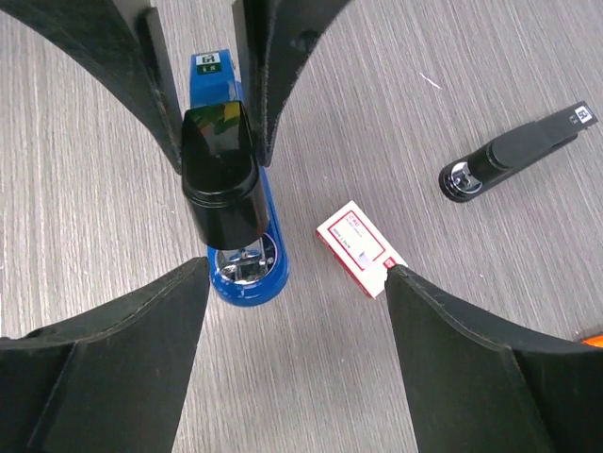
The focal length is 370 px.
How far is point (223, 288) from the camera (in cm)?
16.1
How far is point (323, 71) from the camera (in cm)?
33.7
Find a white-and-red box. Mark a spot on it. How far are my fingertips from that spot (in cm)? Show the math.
Where the fingertips would meet: at (295, 270), depth ≈ 14.9 cm
White-and-red box: at (349, 233), depth ≈ 28.9 cm
Forward = object depth − fingertip depth = 28.9 − 14.9 = 14.0 cm
Right of the fingertips ≈ 3.9 cm
Down from the fingertips ≈ -1.2 cm
Distance = √(forward² + right² + down²) = √(14.0² + 3.9² + (-1.2)²) = 14.6 cm
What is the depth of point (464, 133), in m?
0.340
